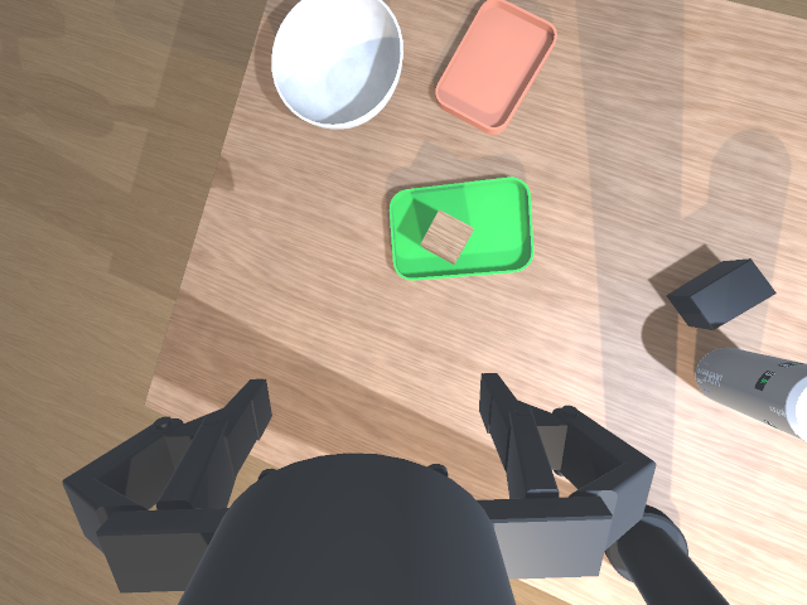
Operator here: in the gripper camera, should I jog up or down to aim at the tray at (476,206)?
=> up
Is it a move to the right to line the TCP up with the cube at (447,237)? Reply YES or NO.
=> YES
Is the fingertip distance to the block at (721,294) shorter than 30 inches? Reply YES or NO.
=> YES
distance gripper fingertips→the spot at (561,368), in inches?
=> approx. 14.5 inches
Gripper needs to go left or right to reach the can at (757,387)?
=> right
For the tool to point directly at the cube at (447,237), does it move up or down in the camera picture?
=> up
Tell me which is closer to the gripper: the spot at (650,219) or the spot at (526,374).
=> the spot at (526,374)
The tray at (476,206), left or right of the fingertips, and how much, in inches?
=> 4.3 inches to the right
